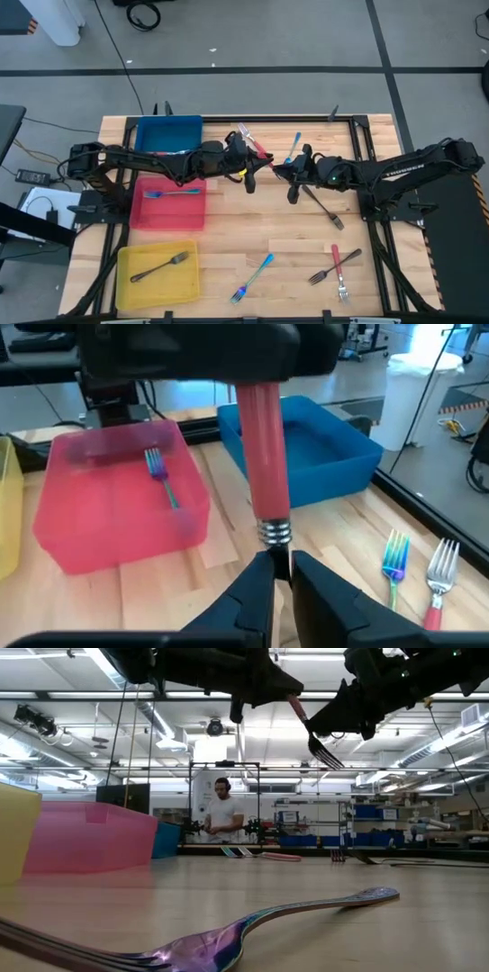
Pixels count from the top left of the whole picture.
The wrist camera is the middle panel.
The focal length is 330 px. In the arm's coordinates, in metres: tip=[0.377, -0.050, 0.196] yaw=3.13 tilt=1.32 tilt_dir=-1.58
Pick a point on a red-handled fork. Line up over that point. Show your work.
Red-handled fork: at (263, 444)
Spot straight below the gripper: (286, 562)
Gap right in the picture ≈ -0.007 m
Gap up in the picture ≈ 0.012 m
Picture right, in the arm's axes = (cos(yaw), sin(yaw)) = (cos(3.13), sin(3.13)) = (-1.000, 0.012)
Picture up, in the arm's axes = (-sin(yaw), cos(yaw)) = (-0.012, -1.000)
Move = gap right * picture right + gap up * picture up = -0.007 * (-1.000, 0.012) + 0.012 * (-0.012, -1.000) = (0.007, -0.012) m
Target = tip + move = (0.377, -0.050) + (0.007, -0.012) = (0.384, -0.062) m
Length of the move = sqrt(0.007^2 + (-0.012)^2) = 0.014 m
Lined up already (within 0.02 m)? 0.014 < 0.02, so yes
